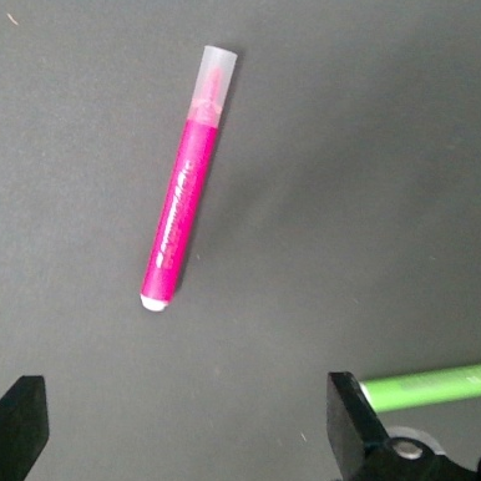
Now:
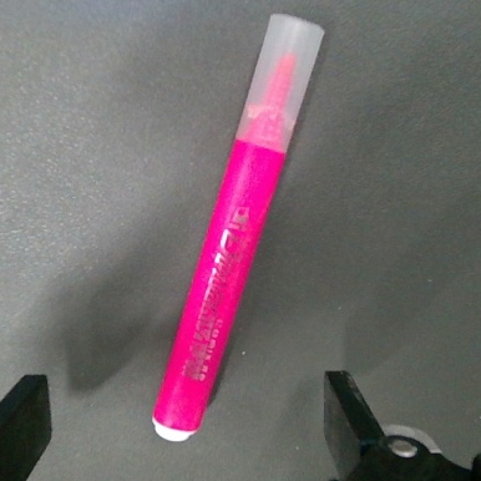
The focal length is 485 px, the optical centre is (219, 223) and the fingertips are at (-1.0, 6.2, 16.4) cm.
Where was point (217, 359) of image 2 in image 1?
[180, 256]
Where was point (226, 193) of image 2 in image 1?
[181, 152]
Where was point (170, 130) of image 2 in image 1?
[148, 115]
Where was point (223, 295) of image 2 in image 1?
[181, 214]
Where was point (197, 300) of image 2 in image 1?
[166, 217]
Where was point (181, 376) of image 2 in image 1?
[158, 266]
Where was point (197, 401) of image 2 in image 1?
[168, 281]
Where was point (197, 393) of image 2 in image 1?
[169, 277]
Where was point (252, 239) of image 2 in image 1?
[199, 181]
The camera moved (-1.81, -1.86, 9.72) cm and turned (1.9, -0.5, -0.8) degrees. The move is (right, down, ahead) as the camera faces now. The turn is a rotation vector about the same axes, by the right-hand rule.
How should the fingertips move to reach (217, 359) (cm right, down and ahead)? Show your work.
In image 1: (180, 256)
Lens distortion: small
With the camera's turn undone = (180, 256) rotated by (-1.9, 0.5, 0.8) degrees = (184, 272)
Parallax in y = 272 − 359 = -87 px
Pixels from centre = 272 − 223 = 49 px
Depth = (focal length × move down − pixels from centre × move ahead) ÷ parallax = (485 × (-1.86) − 49 × 9.72) ÷ (-87) = (-902.1 − 476.28) ÷ (-87) = -1378.38 ÷ (-87) = 15.8 cm
Right of the camera = (x − centre x) × depth ÷ focal length = (217 − 219) × 15.8 ÷ 485 = -0.1 cm
Down from the camera = (y − centre y) × depth ÷ focal length = (359 − 223) × 15.8 ÷ 485 = 4.4 cm
Offset = (right, down, depth) − fingertips = (-0.1, 4.4, 15.8) − (-1.0, 6.2, 16.4) = (0.9, -1.8, -0.6) cm
Would the fingertips close on that exact spot? maybe
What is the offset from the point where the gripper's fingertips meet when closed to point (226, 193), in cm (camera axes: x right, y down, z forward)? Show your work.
In image 1: (181, 152)
Lens distortion: small
With the camera's turn undone = (181, 152) rotated by (-1.9, 0.5, 0.8) degrees = (186, 168)
Parallax in x = 186 − 226 = -40 px
Pixels from centre = 186 − 219 = -33 px
Depth = (focal length × move right − pixels from centre × move ahead) ÷ parallax = (485 × (-1.81) − (-33) × 9.72) ÷ (-40) = (-877.85 − (-320.76)) ÷ (-40) = -557.09 ÷ (-40) = 13.9 cm
Right of the camera = (x − centre x) × depth ÷ focal length = (226 − 219) × 13.9 ÷ 485 = 0.2 cm
Down from the camera = (y − centre y) × depth ÷ focal length = (193 − 223) × 13.9 ÷ 485 = -0.9 cm
Offset = (right, down, depth) − fingertips = (0.2, -0.9, 13.9) − (-1.0, 6.2, 16.4) = (1.2, -7.1, -2.5) cm
Would the fingertips close on that exact spot? no
